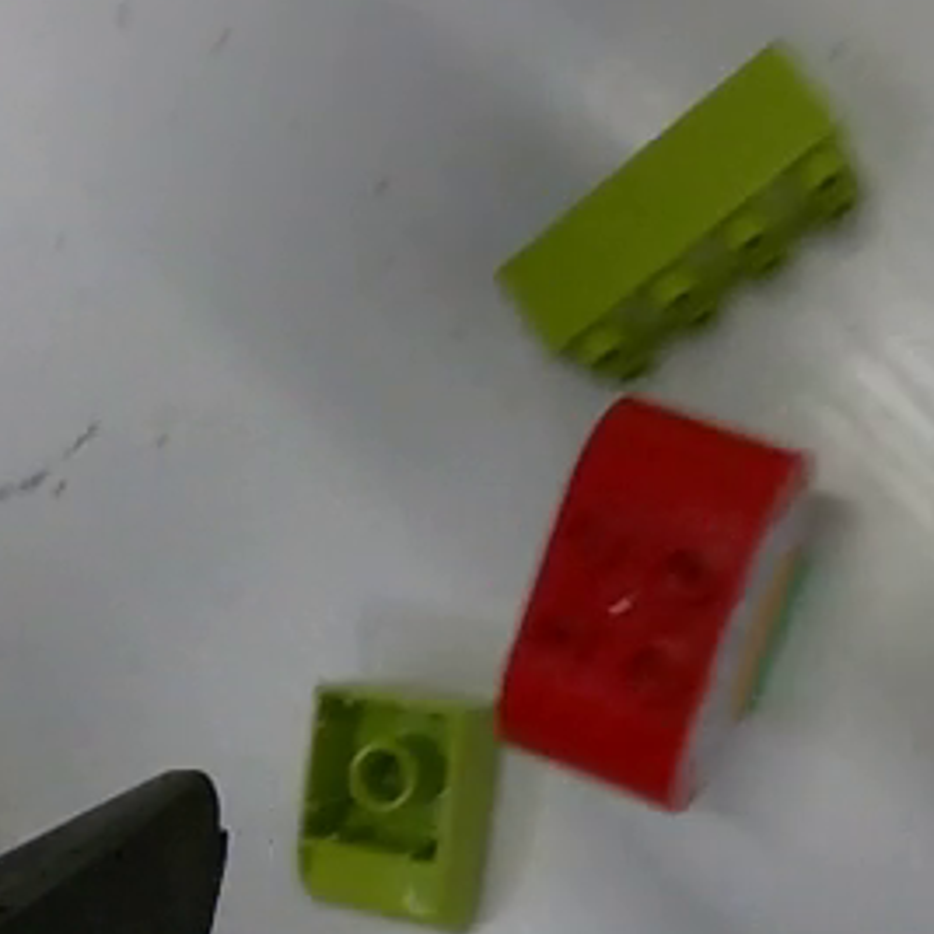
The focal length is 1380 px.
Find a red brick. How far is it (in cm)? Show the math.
Pixel: (648, 648)
Opposite edges: (596, 777), (718, 423)
Apparent size = √((718 - 596)² + (777 - 423)²) = 374 px
Physical size ≈ 5.9 cm
Distance = focal length · physical size / apparent size = 1380 · 5.9 / 374 = 21.8 cm
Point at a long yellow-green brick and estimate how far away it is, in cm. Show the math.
Pixel: (683, 204)
Opposite edges: (542, 345), (832, 108)
Apparent size = √((832 - 542)² + (345 - 108)²) = 375 px
Physical size ≈ 6.3 cm
Distance = focal length · physical size / apparent size = 1380 · 6.3 / 375 = 23.2 cm
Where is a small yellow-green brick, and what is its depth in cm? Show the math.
Pixel: (404, 802)
Opposite edges: (386, 918), (411, 688)
Apparent size = √((411 - 386)² + (918 - 688)²) = 231 px
Physical size ≈ 4.5 cm
Distance = focal length · physical size / apparent size = 1380 · 4.5 / 231 = 26.9 cm
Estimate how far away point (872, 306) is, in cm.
25.7
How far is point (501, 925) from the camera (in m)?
0.279
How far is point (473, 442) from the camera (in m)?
0.279
